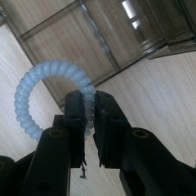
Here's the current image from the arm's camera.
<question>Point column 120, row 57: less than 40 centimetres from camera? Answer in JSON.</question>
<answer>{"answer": true}</answer>
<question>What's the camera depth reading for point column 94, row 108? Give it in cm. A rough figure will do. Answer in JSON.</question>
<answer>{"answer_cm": 11}</answer>
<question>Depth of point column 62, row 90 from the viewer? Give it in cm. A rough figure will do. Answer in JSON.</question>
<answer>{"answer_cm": 18}</answer>
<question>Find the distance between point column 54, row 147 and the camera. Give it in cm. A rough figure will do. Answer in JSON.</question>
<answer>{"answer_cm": 6}</answer>
